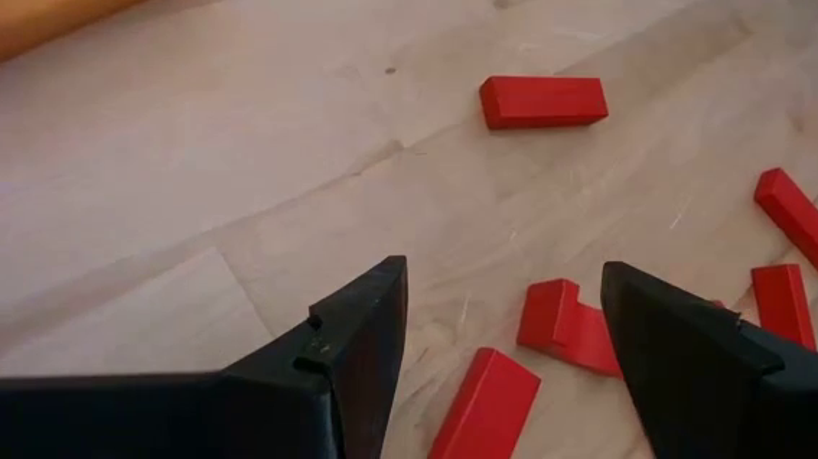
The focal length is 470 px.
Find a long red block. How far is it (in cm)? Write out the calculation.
Location: (789, 208)
Endpoints: (787, 237), (817, 209)
Apparent span = √((817 − 787)² + (237 − 209)²) = 41 px
Real span ≈ 3.2 cm
Depth = focal length × real span / apparent span = 470 × 3.2 / 41 = 36.7 cm
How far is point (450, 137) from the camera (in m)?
0.240
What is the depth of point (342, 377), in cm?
6.2
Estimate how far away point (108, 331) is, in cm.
16.0
